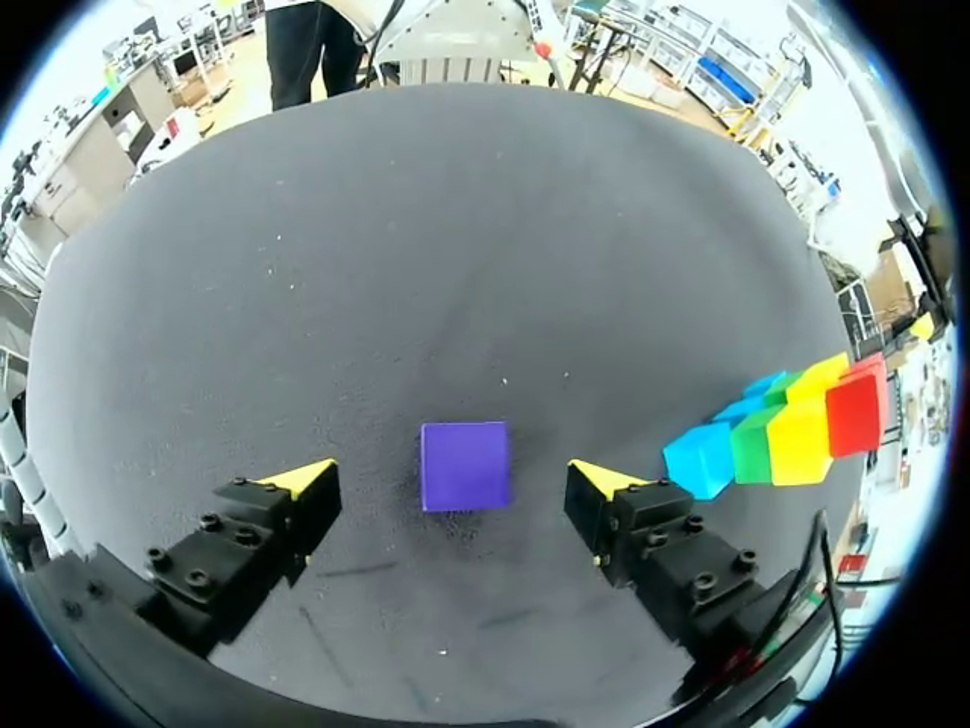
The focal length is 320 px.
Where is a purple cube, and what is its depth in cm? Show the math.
Pixel: (466, 464)
Edges: (420, 467), (510, 467)
Apparent size = 510 - 420 = 90 px
Physical size ~ 2.9 cm
Distance from the camera = focal length * physical size / apparent size = 320 * 2.9 / 90 = 10.3 cm
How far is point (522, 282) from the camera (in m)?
0.154
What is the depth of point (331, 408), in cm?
12.7
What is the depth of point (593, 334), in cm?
15.0
